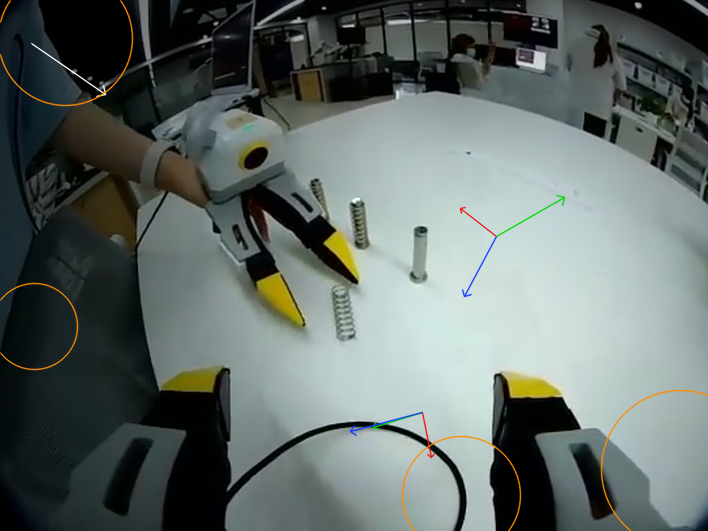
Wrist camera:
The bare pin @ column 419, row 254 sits 238 millimeters from the camera.
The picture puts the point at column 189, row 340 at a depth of 237 millimeters.
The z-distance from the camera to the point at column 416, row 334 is 219 millimeters.
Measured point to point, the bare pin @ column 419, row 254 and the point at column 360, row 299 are 69 millimeters apart.
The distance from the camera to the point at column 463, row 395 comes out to 176 millimeters.
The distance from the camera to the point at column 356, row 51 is 3978 millimeters.
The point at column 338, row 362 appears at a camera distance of 210 millimeters.
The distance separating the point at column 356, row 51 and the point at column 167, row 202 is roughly 5178 millimeters.
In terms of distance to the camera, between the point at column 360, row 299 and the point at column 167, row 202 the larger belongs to the point at column 167, row 202.
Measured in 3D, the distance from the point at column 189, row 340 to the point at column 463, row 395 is 255 millimeters.
